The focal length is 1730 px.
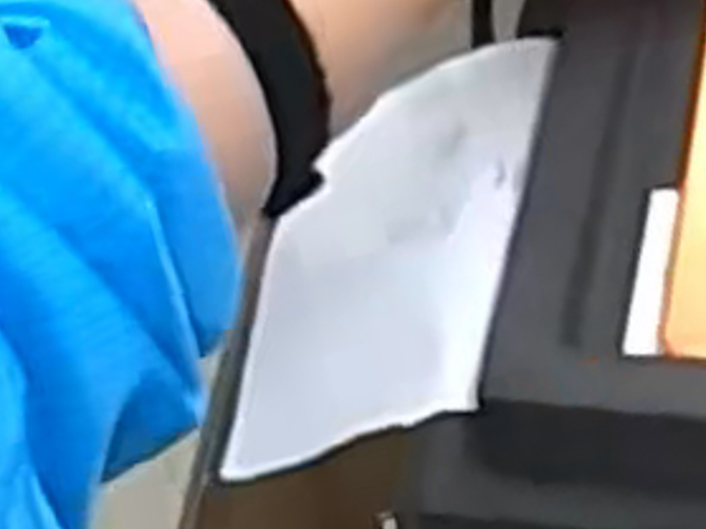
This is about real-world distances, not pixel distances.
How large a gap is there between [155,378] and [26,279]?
37 millimetres

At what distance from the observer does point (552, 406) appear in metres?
0.43

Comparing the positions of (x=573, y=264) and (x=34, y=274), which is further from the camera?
(x=573, y=264)

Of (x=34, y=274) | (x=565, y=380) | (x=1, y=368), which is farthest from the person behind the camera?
(x=565, y=380)

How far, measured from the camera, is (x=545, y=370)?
1.457 ft

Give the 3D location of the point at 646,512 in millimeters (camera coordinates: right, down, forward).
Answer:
(74, 63, 437)

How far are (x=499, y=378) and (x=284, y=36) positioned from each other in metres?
0.10

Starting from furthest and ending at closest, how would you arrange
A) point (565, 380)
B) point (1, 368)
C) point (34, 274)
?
1. point (565, 380)
2. point (34, 274)
3. point (1, 368)

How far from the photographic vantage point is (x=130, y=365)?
1.223 ft

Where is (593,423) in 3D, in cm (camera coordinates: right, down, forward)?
(6.0, 4.0, 43.2)

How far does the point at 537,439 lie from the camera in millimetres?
440

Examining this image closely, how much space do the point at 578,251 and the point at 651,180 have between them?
0.119ft

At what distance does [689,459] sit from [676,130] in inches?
4.63

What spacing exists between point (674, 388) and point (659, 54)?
0.14 meters

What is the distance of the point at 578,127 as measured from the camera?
522mm

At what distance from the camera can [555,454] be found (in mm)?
440

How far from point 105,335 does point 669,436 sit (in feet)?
0.48

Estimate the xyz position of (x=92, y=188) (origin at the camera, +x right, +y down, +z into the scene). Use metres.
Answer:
(-0.056, -0.016, 0.374)

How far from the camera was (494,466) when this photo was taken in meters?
0.45

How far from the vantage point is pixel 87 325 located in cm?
36.7

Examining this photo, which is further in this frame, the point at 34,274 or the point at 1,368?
the point at 34,274

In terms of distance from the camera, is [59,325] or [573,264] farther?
[573,264]

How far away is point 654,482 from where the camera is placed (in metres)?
0.43
